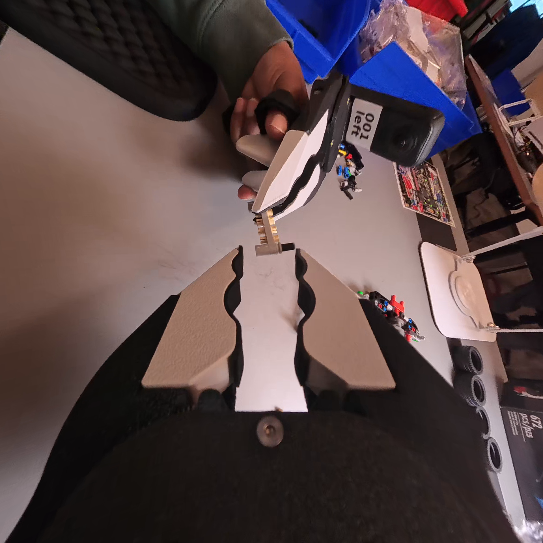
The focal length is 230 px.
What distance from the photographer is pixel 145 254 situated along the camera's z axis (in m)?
0.183

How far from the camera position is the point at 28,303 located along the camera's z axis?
142 mm

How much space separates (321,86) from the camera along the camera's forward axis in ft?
0.541

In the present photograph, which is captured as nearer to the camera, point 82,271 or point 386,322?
point 386,322

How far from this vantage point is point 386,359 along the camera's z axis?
6.9 centimetres

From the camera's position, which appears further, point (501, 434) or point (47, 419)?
point (501, 434)

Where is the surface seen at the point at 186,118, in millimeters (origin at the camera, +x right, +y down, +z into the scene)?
(-87, -157, 234)

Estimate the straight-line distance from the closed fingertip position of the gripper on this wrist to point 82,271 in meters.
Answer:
0.133

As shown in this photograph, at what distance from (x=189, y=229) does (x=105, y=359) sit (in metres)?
0.117

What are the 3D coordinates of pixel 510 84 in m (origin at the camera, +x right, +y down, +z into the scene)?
(1.688, -1.320, 1.610)

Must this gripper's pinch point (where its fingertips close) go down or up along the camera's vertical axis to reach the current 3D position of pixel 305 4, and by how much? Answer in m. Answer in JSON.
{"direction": "up", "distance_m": 0.500}

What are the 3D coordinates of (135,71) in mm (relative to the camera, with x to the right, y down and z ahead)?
(-120, -177, 202)

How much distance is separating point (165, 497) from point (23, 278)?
175mm

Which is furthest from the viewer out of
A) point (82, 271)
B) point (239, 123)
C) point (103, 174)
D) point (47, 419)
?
point (239, 123)

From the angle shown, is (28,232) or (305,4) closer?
(28,232)

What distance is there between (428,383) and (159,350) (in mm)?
79

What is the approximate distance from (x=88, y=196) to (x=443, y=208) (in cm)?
63.3

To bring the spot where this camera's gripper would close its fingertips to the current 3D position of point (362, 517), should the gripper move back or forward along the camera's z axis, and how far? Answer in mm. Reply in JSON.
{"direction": "back", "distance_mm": 114}

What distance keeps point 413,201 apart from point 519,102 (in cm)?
183.8

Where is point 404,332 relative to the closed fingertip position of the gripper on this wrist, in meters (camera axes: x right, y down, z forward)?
(0.173, 0.093, 0.143)

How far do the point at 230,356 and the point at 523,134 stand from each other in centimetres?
249.6

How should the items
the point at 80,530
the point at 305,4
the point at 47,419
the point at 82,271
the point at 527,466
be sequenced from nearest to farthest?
the point at 80,530 < the point at 47,419 < the point at 82,271 < the point at 527,466 < the point at 305,4

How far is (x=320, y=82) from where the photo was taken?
0.167 m

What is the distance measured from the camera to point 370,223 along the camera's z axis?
13.89 inches

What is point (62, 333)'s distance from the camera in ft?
0.478

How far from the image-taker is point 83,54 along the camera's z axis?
0.616 ft

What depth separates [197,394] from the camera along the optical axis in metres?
0.064
